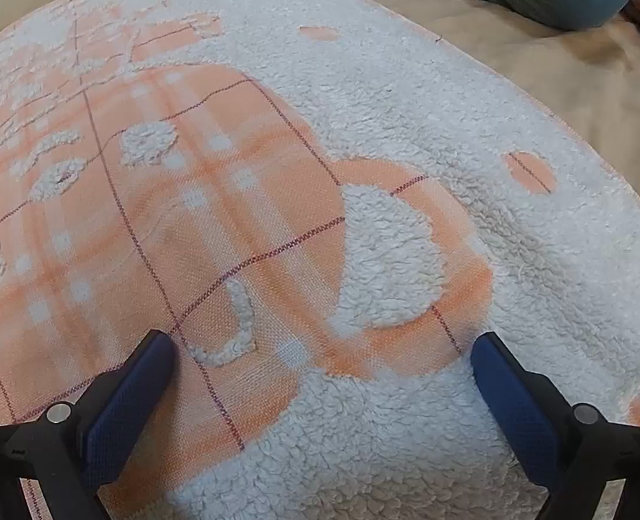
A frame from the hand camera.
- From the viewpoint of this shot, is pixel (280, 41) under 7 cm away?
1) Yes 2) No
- 2
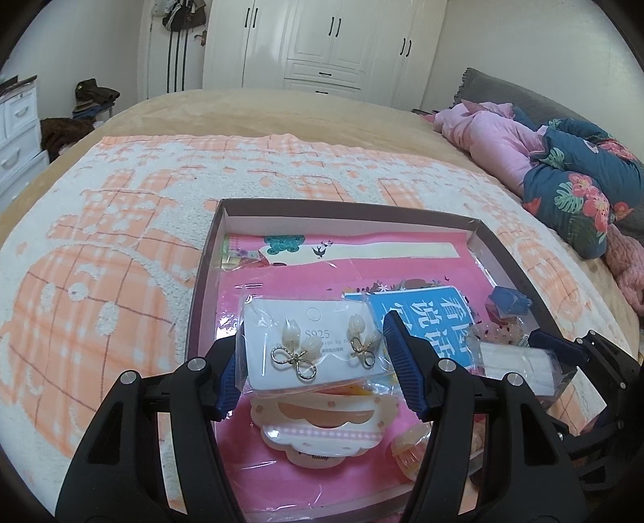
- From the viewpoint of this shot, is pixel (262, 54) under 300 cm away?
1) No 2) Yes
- 2
